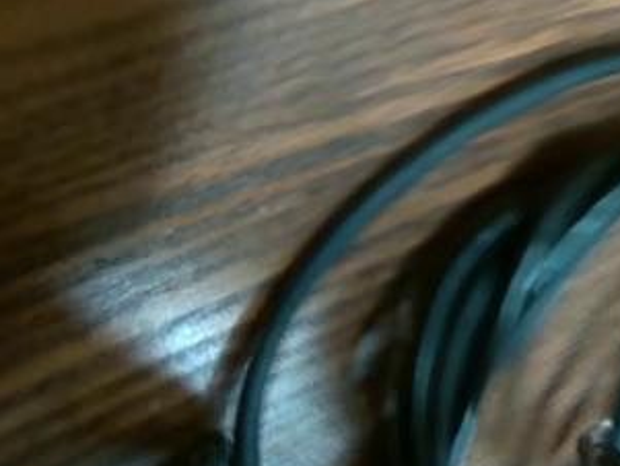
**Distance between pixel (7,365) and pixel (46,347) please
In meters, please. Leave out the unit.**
0.005

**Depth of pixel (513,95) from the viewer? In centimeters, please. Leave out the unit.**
9.7

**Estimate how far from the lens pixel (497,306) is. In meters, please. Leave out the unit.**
0.102

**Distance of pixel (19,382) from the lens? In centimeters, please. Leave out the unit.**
8.6

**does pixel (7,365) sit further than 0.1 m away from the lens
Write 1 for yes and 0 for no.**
0

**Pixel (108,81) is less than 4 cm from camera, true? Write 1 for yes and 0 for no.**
0

